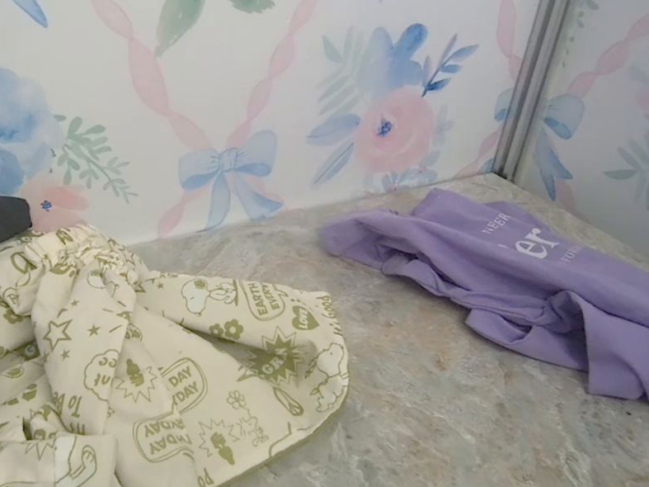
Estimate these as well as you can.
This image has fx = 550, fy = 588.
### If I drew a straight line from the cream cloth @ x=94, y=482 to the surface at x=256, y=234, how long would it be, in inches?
17.4

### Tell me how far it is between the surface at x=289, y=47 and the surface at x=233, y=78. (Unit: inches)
3.2

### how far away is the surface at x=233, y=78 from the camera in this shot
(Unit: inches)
26.2

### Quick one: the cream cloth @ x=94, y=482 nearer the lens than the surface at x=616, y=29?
yes

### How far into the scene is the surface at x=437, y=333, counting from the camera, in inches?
24.2

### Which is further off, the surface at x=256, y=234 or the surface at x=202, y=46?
surface at x=256, y=234

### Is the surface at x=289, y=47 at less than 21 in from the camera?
no

